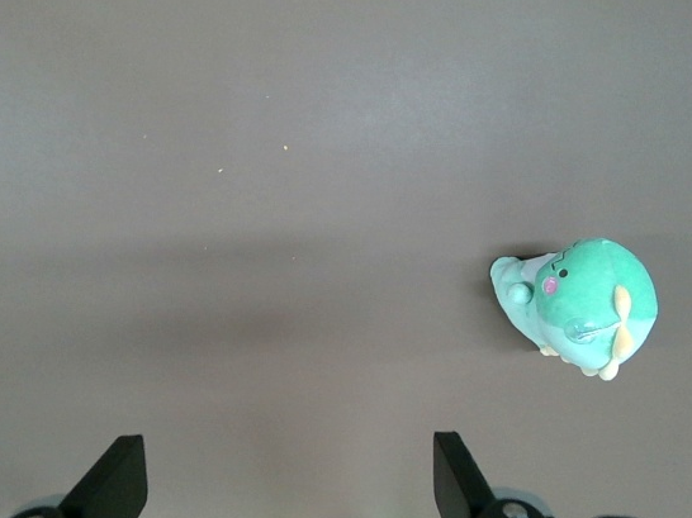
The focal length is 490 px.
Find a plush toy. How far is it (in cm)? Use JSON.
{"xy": [582, 300], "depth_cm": 43.8}
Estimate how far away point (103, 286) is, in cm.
62.3
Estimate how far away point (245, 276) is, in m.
0.615
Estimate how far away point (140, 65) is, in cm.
56.9
